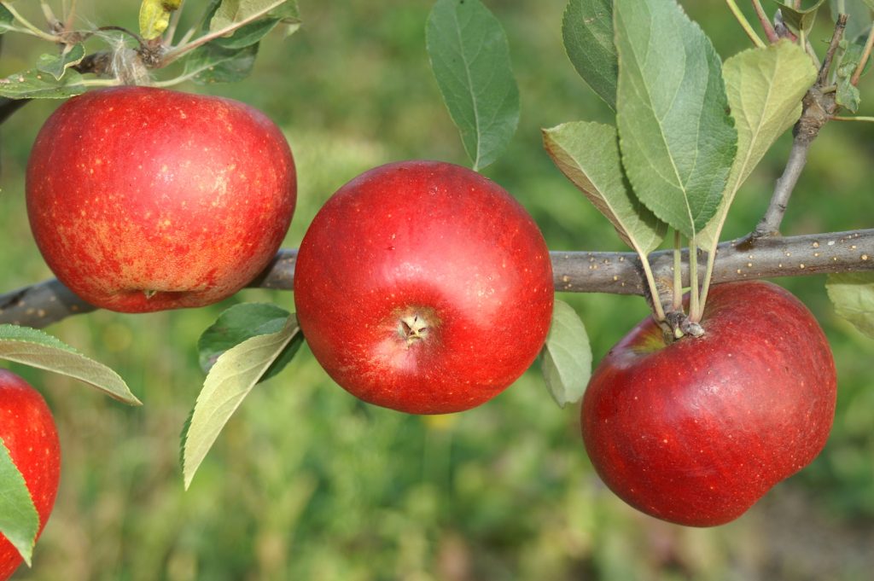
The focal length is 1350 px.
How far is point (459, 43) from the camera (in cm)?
40.4
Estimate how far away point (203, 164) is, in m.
0.376
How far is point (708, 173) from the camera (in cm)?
36.4
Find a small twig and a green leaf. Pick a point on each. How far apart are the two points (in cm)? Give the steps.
Small twig: at (802, 138), depth ≈ 38.6 cm
Green leaf: at (760, 111), depth ≈ 35.9 cm
Gap in the image plane ≈ 1.9 cm
Depth gap = 38.6 - 35.9 = 2.7 cm
Straight-line distance = √(gap in the image plane² + depth gap²) = √(1.9² + 2.7²) = 3.3 cm
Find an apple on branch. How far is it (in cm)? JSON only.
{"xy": [157, 196], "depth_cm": 37.3}
